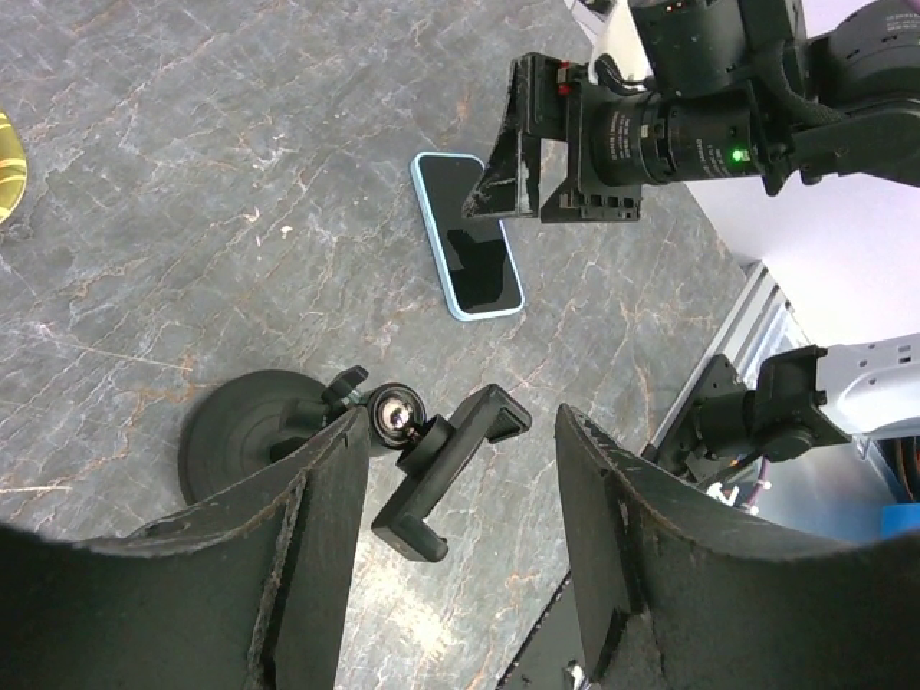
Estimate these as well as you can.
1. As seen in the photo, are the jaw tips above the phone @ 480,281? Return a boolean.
False
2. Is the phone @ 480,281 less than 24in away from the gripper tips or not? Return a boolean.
True
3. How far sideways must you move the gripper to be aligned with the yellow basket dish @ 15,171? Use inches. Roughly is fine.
Left: 9in
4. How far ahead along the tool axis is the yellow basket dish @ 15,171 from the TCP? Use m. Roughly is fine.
About 0.18m
